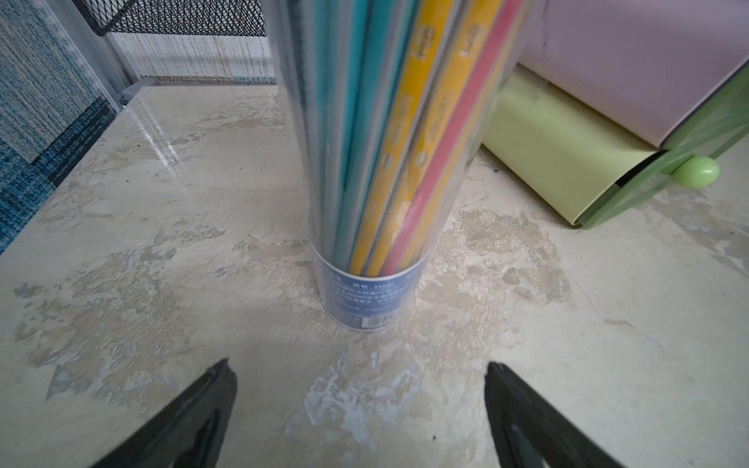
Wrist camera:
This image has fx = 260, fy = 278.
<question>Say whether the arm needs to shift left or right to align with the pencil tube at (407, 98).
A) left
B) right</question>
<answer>B</answer>
